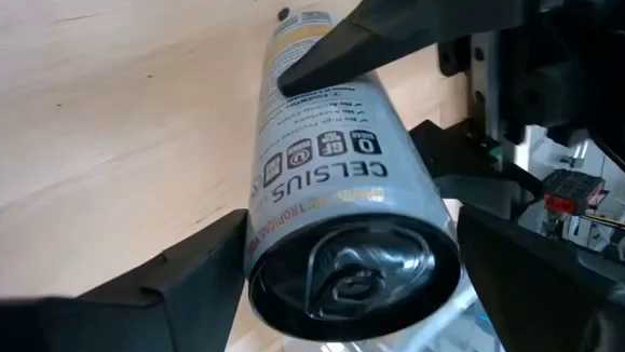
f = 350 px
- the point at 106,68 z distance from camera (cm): 19.2
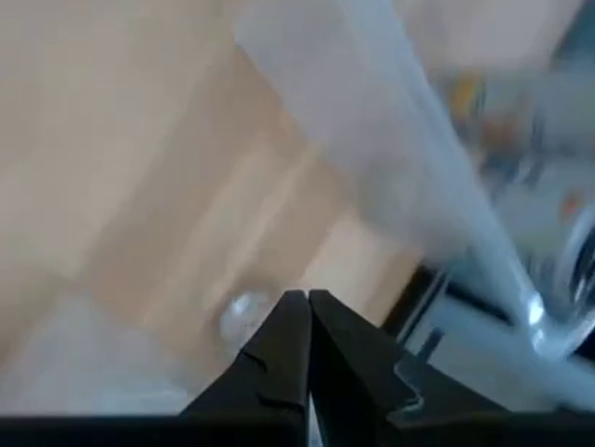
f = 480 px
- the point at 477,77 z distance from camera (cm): 35.4
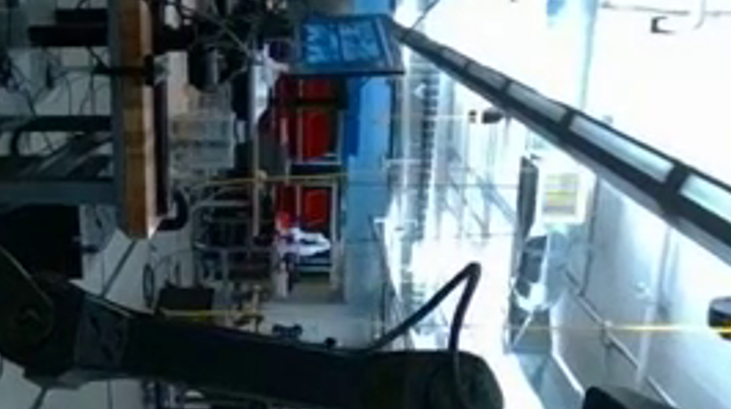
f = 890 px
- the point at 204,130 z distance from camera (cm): 228.6
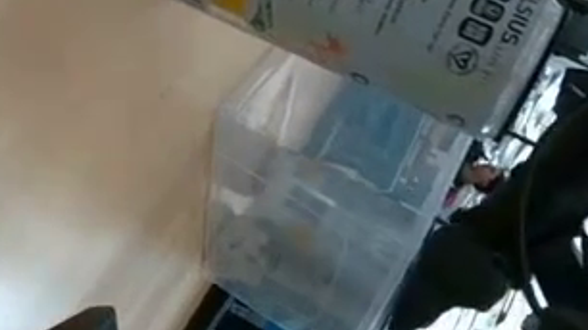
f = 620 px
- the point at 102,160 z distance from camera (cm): 29.6
